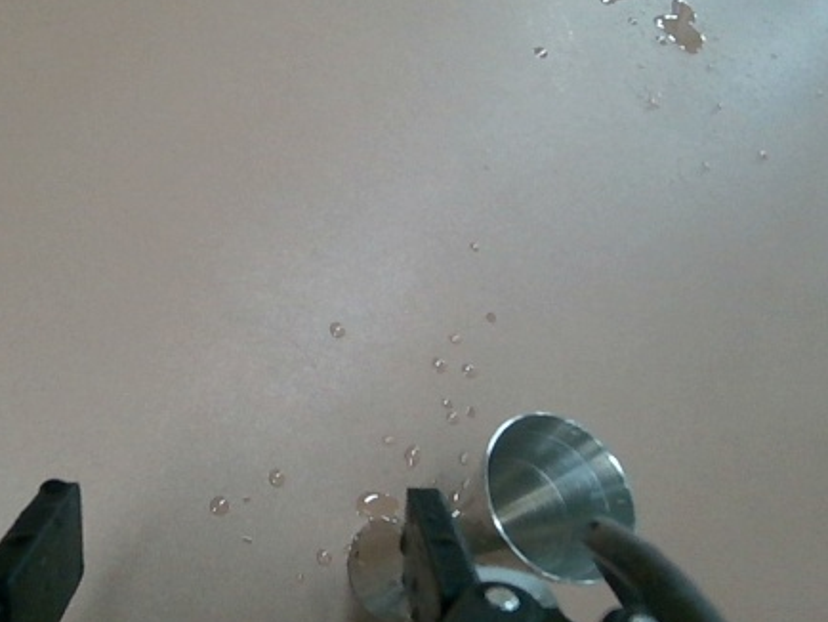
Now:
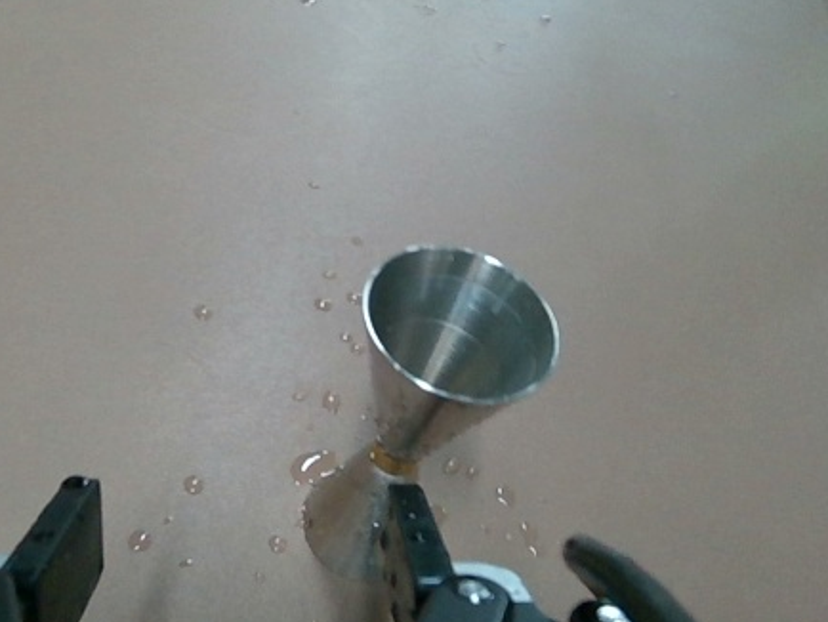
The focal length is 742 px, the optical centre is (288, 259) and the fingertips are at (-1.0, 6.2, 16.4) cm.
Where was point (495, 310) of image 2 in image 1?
[593, 495]
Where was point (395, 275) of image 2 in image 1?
[526, 427]
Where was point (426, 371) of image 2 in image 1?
[508, 508]
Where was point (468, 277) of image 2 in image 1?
[583, 454]
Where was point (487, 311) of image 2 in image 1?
[586, 493]
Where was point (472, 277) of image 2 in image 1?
[586, 456]
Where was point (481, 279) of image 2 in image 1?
[593, 464]
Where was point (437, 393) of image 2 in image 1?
[503, 537]
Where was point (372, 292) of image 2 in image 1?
[500, 438]
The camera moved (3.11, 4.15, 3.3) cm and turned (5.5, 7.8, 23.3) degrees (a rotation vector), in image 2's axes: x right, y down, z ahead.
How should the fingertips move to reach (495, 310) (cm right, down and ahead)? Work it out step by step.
Match in image 1: (593, 495)
Lens distortion: small
Without the rotation = (593, 495) rotated by (-5.5, -7.8, -23.3) degrees = (569, 441)
Disparity in y = 441 - 310 = 131 px
Pixels from centre = 441 - 259 = 182 px
Depth = (focal length · move down - pixels from centre · move ahead) / disparity = (742 · 4.15 - 182 · 3.3) / 131 = (3079.3 - 600.6) / 131 = 2478.7 / 131 = 18.9 cm
Right of the camera = (x - centre x) · depth / focal length = (495 - 288) · 18.9 / 742 = 5.3 cm
Down from the camera = (y - centre y) · depth / focal length = (310 - 259) · 18.9 / 742 = 1.3 cm
Offset = (right, down, depth) - fingertips = (5.3, 1.3, 18.9) - (-1.0, 6.2, 16.4) = (6.3, -4.9, 2.5) cm
Between the fingers? no
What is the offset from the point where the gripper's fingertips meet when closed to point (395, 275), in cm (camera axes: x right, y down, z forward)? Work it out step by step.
Match in image 1: (526, 427)
Lens distortion: small
Without the rotation = (526, 427) rotated by (-5.5, -7.8, -23.3) degrees = (484, 407)
Disparity in y = 407 - 275 = 132 px
Pixels from centre = 407 - 259 = 148 px
Depth = (focal length · move down - pixels from centre · move ahead) / disparity = (742 · 4.15 - 148 · 3.3) / 132 = (3079.3 - 488.4) / 132 = 2590.9 / 132 = 19.6 cm
Right of the camera = (x - centre x) · depth / focal length = (395 - 288) · 19.6 / 742 = 2.8 cm
Down from the camera = (y - centre y) · depth / focal length = (275 - 259) · 19.6 / 742 = 0.4 cm
Offset = (right, down, depth) - fingertips = (2.8, 0.4, 19.6) - (-1.0, 6.2, 16.4) = (3.8, -5.8, 3.2) cm
Between the fingers? no
